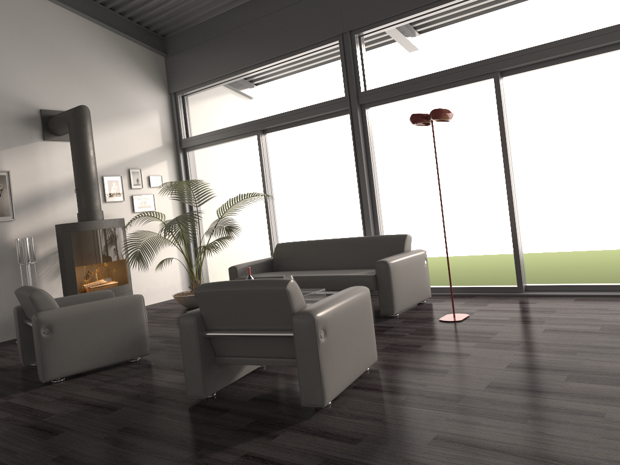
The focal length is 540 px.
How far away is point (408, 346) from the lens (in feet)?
12.9

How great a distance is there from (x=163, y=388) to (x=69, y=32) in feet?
17.5

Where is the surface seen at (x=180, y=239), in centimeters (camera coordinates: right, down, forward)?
(-190, 41, 785)

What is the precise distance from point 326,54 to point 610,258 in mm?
4971

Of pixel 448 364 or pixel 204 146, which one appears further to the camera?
pixel 204 146

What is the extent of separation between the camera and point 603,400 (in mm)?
2587

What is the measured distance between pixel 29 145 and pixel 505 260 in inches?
259

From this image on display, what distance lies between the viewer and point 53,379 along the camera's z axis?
4.00 m

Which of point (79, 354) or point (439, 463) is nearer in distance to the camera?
point (439, 463)

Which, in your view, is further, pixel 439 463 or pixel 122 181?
pixel 122 181

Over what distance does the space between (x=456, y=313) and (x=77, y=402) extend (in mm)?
3142

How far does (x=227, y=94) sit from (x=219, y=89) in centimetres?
19

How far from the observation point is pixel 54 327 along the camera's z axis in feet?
13.2

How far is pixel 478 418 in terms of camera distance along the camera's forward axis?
101 inches

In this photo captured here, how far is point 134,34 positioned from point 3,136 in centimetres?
251

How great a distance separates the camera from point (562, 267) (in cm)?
669

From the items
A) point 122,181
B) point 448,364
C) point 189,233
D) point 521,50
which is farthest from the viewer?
point 189,233

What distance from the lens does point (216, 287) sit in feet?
10.2

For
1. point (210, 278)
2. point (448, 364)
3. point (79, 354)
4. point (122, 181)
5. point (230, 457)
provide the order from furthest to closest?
1. point (210, 278)
2. point (122, 181)
3. point (79, 354)
4. point (448, 364)
5. point (230, 457)

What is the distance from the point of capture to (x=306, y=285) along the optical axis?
539cm

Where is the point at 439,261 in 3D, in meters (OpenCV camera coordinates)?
(2.11, 0.80, 8.72)

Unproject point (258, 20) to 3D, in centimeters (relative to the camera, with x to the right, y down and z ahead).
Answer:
(-67, -249, 699)

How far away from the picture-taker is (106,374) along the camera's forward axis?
4112 millimetres
